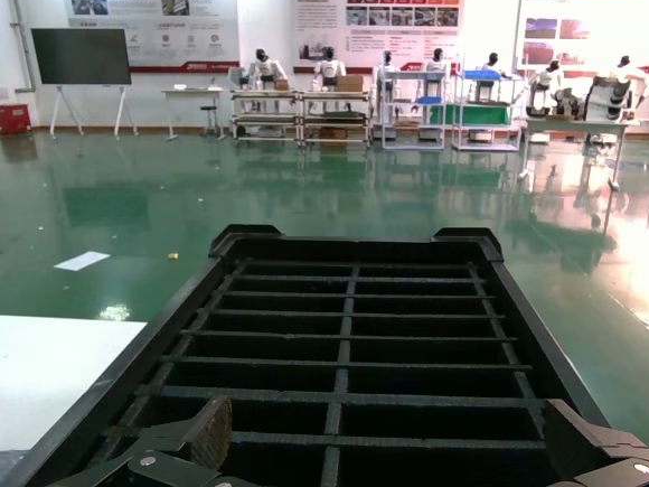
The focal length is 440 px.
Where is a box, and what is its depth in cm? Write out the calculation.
Position in the image: (13, 114)
Edge pixels: (15, 104), (15, 133)
Size in pixels = 133 - 104 = 29 px
True size ≈ 41.7 cm
Depth = focal length × true size / size in pixels = 440 × 41.7 / 29 = 632.7 cm
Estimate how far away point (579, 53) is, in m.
6.499
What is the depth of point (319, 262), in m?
0.539
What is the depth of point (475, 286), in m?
0.480
